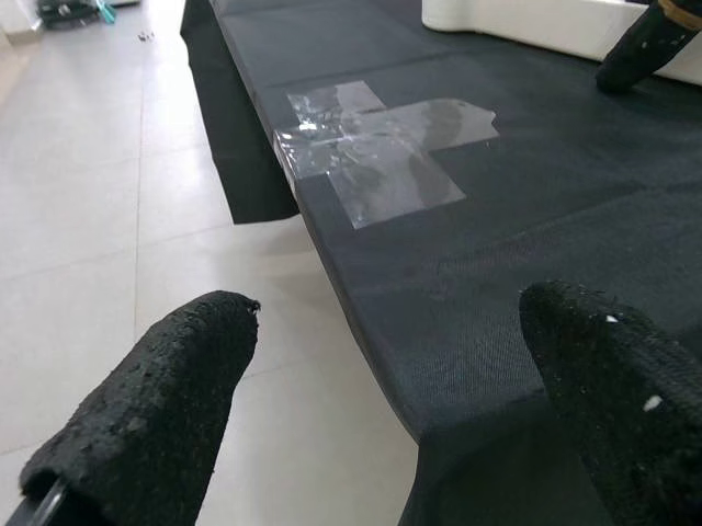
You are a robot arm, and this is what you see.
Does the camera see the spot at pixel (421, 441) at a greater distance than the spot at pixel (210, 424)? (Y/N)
Y

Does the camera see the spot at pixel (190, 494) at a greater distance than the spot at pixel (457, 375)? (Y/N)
N

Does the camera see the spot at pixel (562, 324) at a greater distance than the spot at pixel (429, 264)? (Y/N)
N

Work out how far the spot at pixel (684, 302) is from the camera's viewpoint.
170 mm or so.

